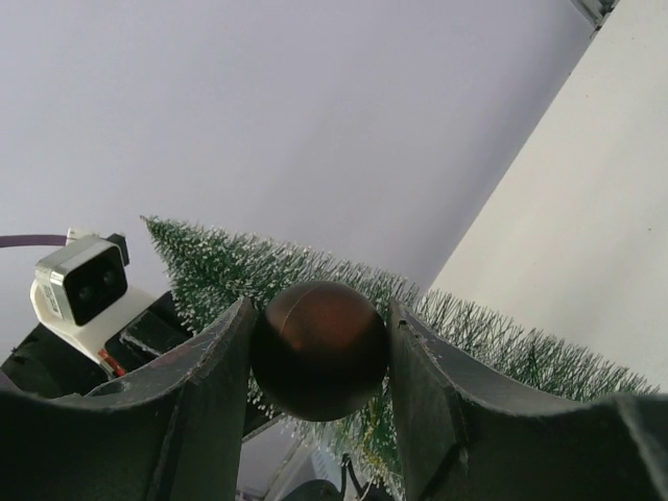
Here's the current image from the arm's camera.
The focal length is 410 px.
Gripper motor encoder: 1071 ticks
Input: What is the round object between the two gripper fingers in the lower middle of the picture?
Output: It is a shiny, dark reddish-brown bauble.
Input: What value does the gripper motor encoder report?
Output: 1071 ticks
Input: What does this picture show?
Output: A gripper holds a dark reddish-brown bauble in front of a small artificial Christmas tree, with other robot equipment at the left.
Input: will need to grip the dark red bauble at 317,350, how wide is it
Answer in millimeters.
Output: Around 44 millimetres across.
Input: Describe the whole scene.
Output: Two dark gripper fingers hold a shiny, dark reddish-brown ball in front of a green artificial tree with pale-tipped needles. At the left is a black and white piece of robot equipment with a boxy camera-like device and a purple cable. Plain pale surfaces fill the background, and the view is tilted.
